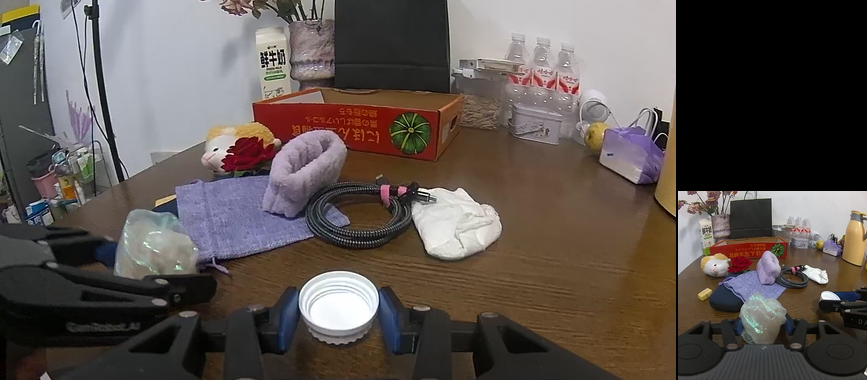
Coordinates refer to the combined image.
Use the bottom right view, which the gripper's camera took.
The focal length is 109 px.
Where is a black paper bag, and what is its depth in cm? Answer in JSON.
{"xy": [750, 218], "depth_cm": 54.4}
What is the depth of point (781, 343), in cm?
12.9
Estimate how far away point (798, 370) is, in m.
0.039
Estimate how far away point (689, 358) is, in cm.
3.9
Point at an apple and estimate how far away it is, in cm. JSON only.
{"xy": [819, 244], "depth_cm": 60.8}
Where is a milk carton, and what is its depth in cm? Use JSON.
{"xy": [706, 236], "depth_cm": 51.1}
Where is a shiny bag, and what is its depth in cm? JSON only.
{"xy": [763, 319], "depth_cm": 10.8}
